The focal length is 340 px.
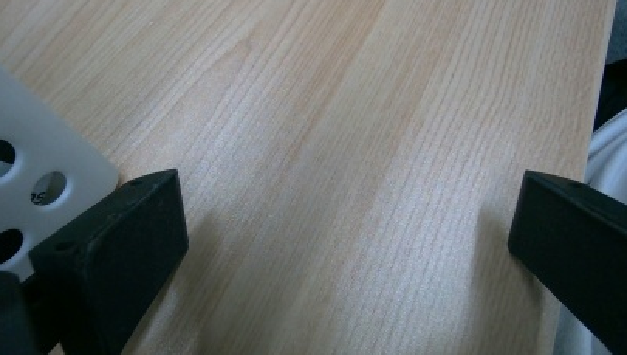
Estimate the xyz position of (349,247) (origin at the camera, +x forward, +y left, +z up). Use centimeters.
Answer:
(9.7, -1.0, -2.0)

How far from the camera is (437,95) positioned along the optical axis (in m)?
0.117

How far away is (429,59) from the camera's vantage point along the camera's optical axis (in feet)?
0.401

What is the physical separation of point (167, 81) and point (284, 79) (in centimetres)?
4.1

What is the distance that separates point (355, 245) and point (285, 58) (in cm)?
7.2

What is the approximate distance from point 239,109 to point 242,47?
0.027 metres

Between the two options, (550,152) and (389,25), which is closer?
(550,152)

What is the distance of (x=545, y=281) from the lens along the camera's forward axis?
0.248 ft

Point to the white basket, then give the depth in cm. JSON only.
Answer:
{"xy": [37, 174], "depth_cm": 7.5}

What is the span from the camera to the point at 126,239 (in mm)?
64

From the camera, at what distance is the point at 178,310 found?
91mm

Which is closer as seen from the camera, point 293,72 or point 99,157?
point 99,157

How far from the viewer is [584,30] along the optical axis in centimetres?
12.8

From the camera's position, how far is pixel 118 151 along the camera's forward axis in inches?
4.35

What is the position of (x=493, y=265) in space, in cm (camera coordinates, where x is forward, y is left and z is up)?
(9.5, -5.2, -2.5)

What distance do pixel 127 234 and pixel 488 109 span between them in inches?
4.46

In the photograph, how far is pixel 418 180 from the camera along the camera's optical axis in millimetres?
105

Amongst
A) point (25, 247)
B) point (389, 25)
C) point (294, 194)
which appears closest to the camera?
point (25, 247)
